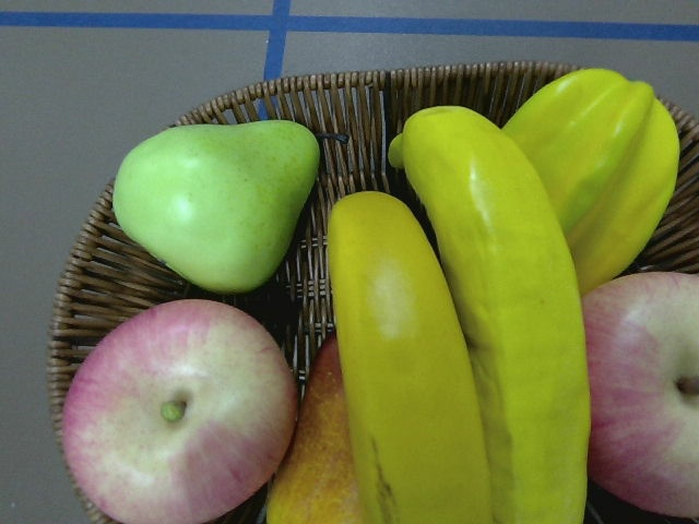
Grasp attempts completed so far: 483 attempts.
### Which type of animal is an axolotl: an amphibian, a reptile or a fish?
An amphibian

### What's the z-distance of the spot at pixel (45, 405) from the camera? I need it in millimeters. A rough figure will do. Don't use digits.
two hundred fifty-six millimetres

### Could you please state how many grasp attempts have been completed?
483 attempts

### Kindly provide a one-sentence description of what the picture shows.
The picture shows an assortment of colourful fruit arranged in a brown woven container on a grey surface marked with blue lines.

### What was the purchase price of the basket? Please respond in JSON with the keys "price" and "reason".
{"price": null, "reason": "The price cannot be determined from the photo."}

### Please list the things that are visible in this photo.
Pear, apples, bananas, star fruit, reddish-orange fruit, basket, blue lines

